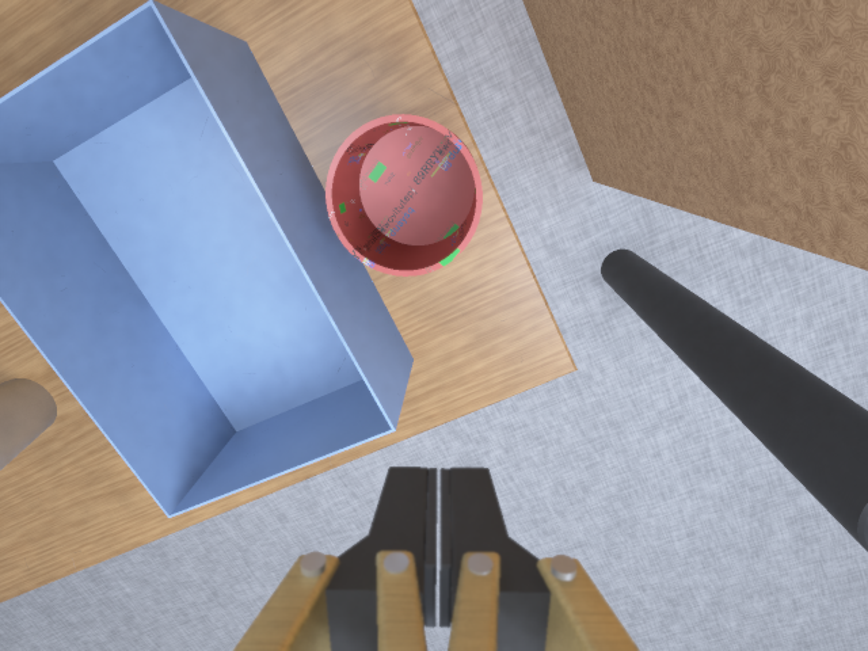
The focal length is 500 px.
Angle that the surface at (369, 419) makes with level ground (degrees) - 90°
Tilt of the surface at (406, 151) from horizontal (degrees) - 0°
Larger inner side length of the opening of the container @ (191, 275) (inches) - 9.4 in
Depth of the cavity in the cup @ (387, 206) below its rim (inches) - 2.9 in
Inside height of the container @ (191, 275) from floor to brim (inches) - 4.0 in
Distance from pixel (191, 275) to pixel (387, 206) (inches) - 6.3 in
